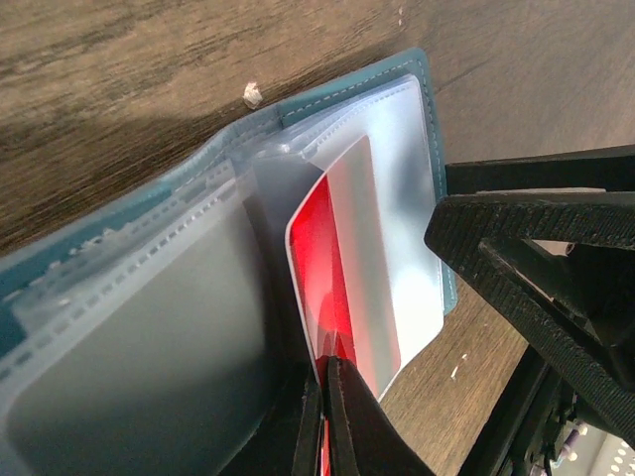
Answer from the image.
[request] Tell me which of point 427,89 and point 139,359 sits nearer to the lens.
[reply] point 139,359
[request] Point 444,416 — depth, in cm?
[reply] 19.4 centimetres
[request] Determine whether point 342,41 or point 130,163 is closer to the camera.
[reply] point 130,163
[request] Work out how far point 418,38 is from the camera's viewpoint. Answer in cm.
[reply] 12.8 centimetres
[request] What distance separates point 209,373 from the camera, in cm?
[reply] 7.9 centimetres
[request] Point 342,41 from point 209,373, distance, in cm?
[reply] 9.1 centimetres
